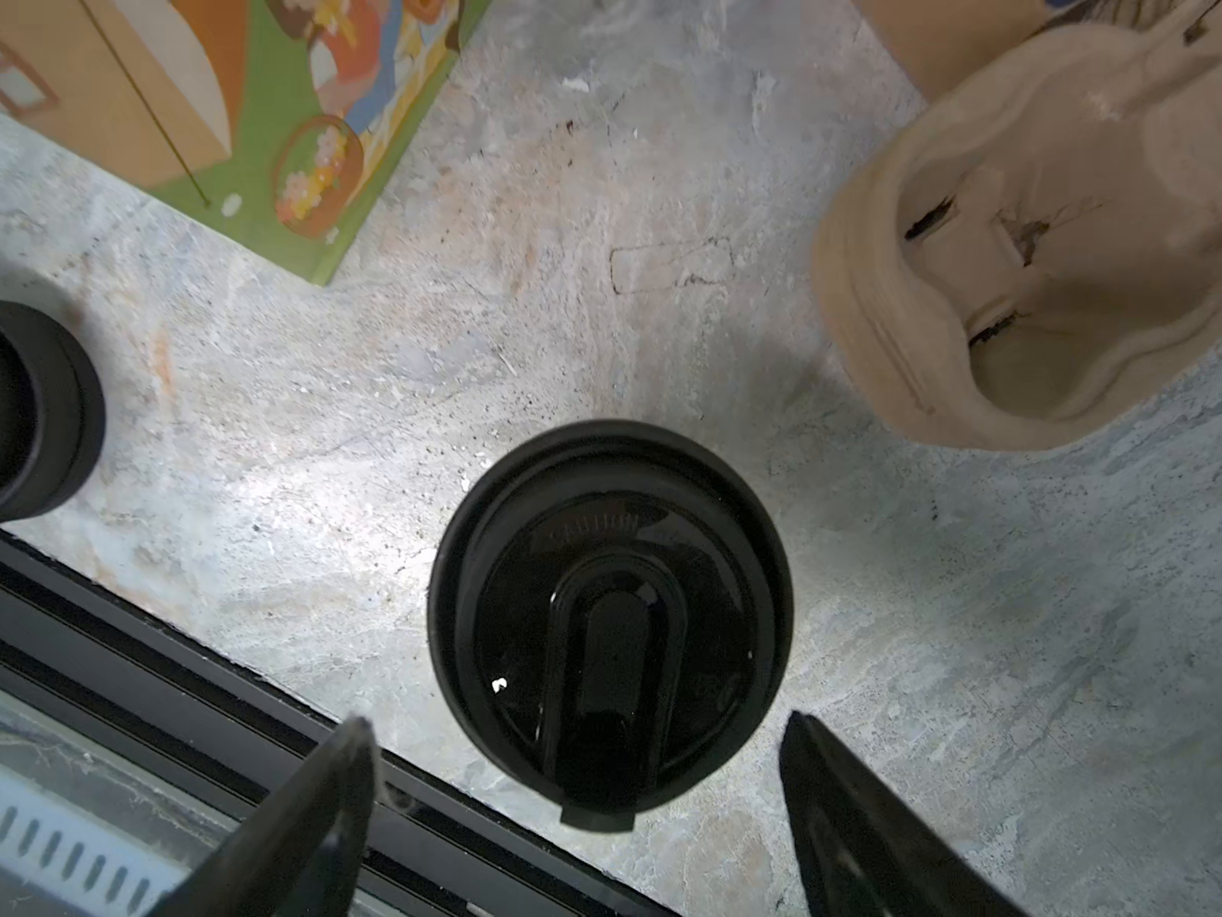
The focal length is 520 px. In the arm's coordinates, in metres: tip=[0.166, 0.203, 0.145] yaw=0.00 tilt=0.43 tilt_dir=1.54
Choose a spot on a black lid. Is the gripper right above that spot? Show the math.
Black lid: pixel (609, 590)
Going straight down, the gripper lands at: (570, 690)
Offset right in the picture ≈ 0.009 m
Offset up in the picture ≈ 0.022 m
Picture right, in the arm's axes = (cos(yaw), sin(yaw)) = (cos(0.00), sin(0.00)) = (1.000, 0.000)
Picture up, in the arm's axes = (-sin(yaw), cos(yaw)) = (0.000, 1.000)
Move = offset right × picture right + offset up × picture up = 0.009 × (1.000, 0.000) + 0.022 × (0.000, 1.000) = (0.009, 0.022) m
New position = tip + move = (0.166, 0.203) + (0.009, 0.022) = (0.175, 0.225) m
Distance to move = √(0.009² + 0.022²) = 0.024 m
Lined up (within 0.02 m)? 0.024 ≥ 0.02, so no
